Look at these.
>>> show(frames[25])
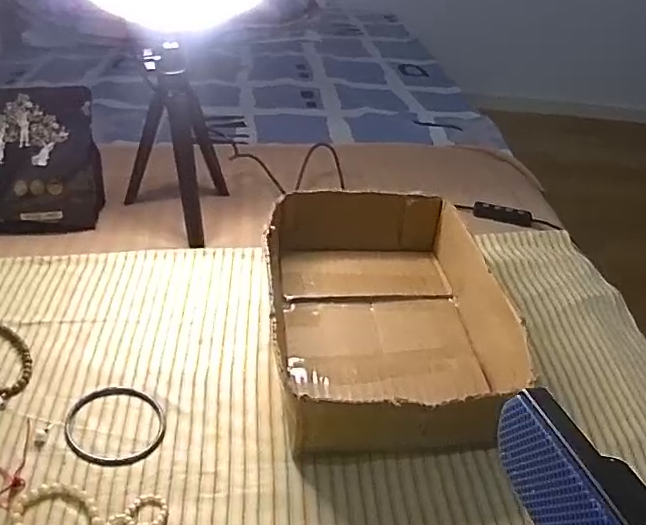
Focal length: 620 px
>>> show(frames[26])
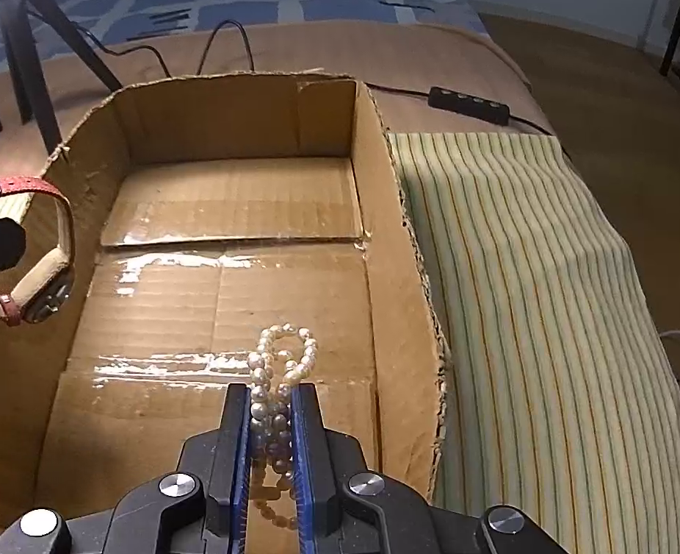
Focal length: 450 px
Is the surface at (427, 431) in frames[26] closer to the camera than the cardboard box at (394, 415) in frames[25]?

yes

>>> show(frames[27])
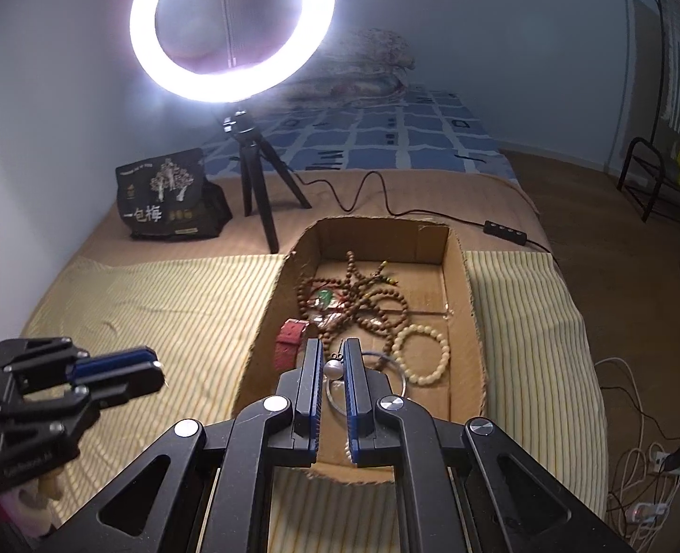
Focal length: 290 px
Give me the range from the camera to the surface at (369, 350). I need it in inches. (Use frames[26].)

8.3

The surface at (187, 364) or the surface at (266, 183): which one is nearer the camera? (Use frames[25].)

surface at (187, 364)

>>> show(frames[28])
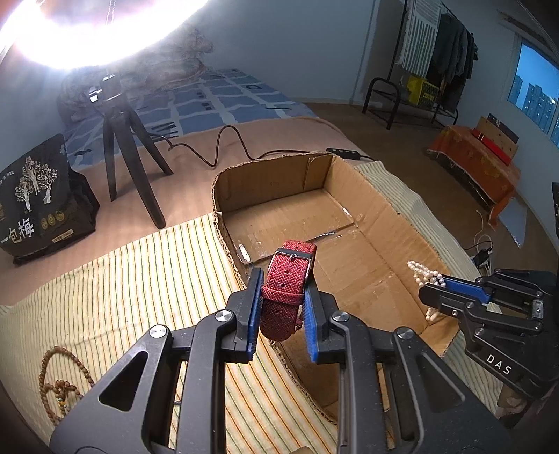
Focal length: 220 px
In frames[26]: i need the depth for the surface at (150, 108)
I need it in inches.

10.2

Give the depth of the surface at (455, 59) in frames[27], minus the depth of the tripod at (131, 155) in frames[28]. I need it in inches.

35.0

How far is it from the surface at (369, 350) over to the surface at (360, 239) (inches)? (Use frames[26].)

2.7

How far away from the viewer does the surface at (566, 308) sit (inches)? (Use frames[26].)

9.1

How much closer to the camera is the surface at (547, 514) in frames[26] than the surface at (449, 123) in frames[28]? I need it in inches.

72.1

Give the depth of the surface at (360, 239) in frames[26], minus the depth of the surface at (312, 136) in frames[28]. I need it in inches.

-7.9

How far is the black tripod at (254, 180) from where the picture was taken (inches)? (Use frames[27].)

14.8

